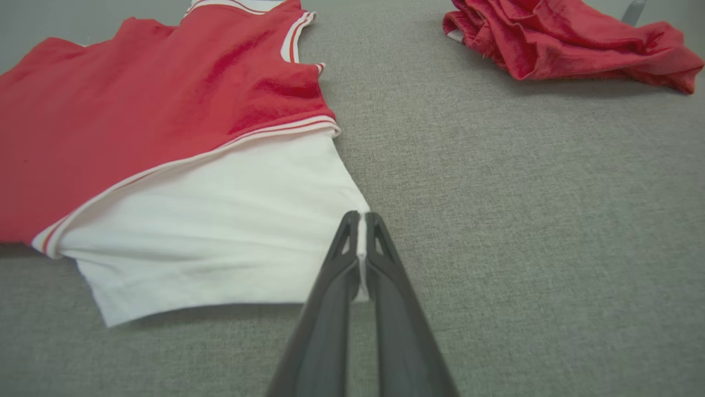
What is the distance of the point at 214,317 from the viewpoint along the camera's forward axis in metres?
0.11

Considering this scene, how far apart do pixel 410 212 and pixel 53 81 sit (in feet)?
1.04

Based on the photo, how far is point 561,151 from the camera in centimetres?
14.8

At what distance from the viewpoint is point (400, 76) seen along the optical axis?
20.8 cm

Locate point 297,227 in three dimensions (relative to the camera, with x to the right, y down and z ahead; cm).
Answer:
(-2.5, 1.5, 12.7)

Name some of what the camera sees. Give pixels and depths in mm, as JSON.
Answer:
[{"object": "white cloth", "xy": [220, 232], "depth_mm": 128}]

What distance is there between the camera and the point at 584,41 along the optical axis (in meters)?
0.17

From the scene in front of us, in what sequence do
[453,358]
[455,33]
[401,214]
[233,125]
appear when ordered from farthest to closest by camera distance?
[455,33], [233,125], [401,214], [453,358]

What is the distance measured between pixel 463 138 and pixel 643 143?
0.324 ft

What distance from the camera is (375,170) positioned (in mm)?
153

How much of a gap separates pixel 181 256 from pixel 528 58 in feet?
0.76

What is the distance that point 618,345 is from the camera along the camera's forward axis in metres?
0.10

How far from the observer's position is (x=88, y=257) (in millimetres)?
125

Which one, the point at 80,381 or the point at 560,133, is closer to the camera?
the point at 80,381

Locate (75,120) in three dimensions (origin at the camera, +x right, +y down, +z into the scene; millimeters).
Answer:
(-202, -56, 192)

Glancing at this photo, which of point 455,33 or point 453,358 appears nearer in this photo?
point 453,358

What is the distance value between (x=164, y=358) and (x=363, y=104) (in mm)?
175

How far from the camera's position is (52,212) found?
0.14m
